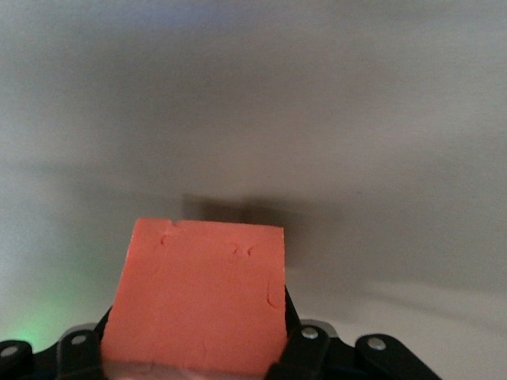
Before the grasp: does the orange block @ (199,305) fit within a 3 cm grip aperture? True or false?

false

